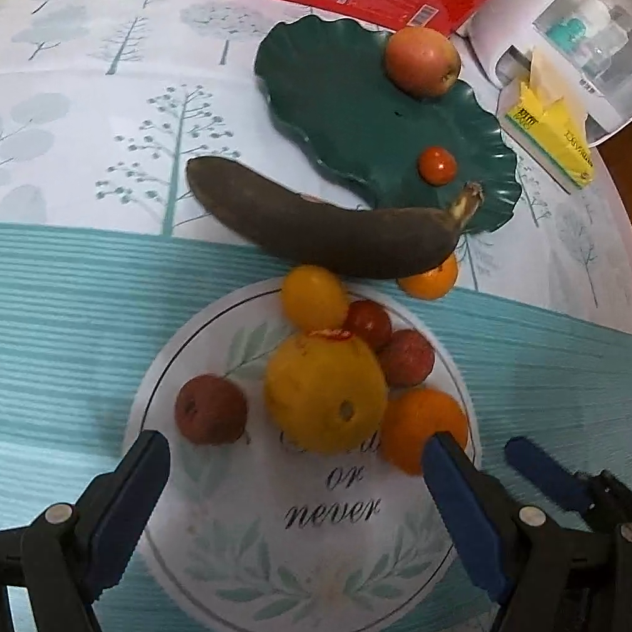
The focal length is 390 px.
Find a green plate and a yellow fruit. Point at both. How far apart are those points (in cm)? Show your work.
Green plate: pixel (331, 96), depth: about 25.8 cm
Yellow fruit: pixel (324, 384), depth: about 14.4 cm
Difference across the image: about 20.6 cm
Depth difference = 25.8 - 14.4 = 11.4 cm
Distance = sqrt(difference across the image^2 + depth difference^2) = sqrt(20.6^2 + 11.4^2) = 23.5 cm
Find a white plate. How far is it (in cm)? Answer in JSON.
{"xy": [285, 548], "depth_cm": 16.8}
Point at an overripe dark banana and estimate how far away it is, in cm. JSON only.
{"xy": [386, 243], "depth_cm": 17.1}
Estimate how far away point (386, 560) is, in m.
0.182
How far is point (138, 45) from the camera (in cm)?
22.3
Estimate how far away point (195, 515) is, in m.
0.160
